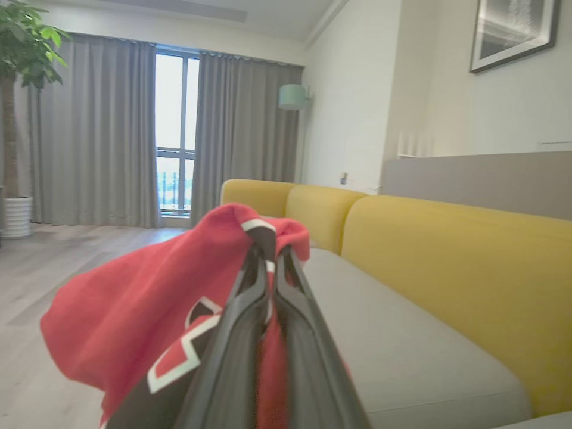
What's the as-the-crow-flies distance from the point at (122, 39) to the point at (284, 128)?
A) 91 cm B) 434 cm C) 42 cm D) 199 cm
D
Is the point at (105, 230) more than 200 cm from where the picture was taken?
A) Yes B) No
A
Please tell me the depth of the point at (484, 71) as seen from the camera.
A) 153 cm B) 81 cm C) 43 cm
A
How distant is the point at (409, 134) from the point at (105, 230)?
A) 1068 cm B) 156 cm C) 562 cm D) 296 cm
D
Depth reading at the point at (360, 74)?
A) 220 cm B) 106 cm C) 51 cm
A
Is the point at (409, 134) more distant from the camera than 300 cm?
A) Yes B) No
B
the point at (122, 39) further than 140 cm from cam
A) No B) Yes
B
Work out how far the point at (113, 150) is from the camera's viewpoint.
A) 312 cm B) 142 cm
A
